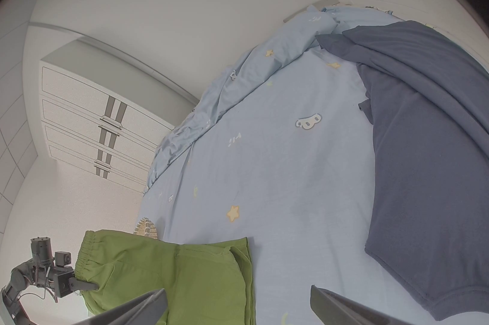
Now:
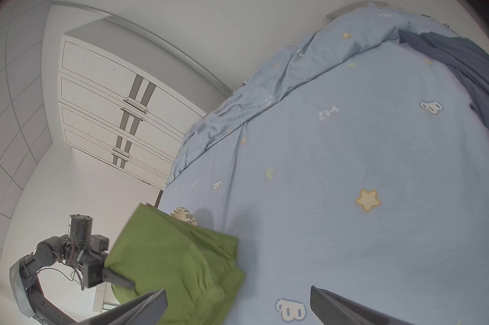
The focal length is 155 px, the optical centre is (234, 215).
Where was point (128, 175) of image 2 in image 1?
[110, 184]
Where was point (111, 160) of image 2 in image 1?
[94, 171]
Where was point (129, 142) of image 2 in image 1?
[109, 155]
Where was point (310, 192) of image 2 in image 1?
[209, 207]
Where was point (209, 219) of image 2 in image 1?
[163, 227]
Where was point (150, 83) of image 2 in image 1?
[121, 103]
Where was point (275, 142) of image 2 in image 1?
[202, 165]
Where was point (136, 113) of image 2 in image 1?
[112, 129]
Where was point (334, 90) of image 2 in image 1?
[246, 115]
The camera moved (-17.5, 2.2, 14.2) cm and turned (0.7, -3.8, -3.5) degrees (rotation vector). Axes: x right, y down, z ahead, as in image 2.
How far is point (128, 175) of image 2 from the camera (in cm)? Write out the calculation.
In image 1: (110, 184)
Lens distortion: too large to triangulate
Depth ≈ 203.2 cm
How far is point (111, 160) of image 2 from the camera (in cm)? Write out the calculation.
In image 1: (94, 171)
Lens distortion: too large to triangulate
Depth ≈ 174.5 cm
